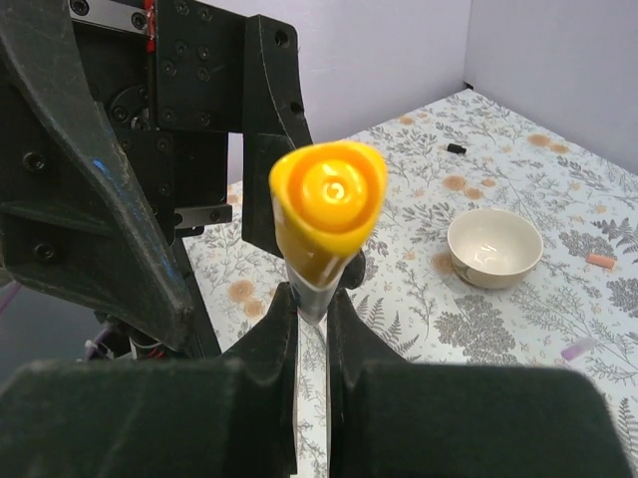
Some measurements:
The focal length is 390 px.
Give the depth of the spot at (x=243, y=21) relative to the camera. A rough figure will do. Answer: 17 cm
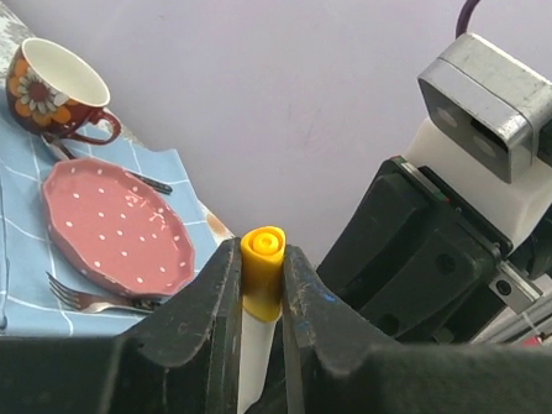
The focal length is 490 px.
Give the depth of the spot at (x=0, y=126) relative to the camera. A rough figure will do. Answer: 52 cm
